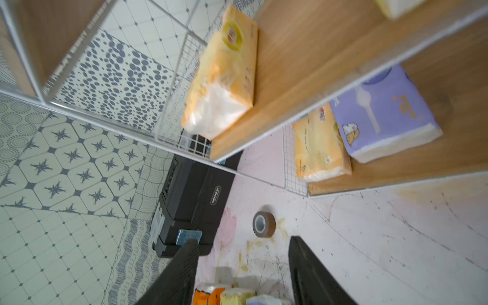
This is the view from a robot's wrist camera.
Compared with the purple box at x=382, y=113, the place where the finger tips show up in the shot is lower.
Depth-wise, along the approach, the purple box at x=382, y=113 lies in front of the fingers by 0.172 m.
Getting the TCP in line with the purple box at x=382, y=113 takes 0.195 m to the right and 0.023 m up.
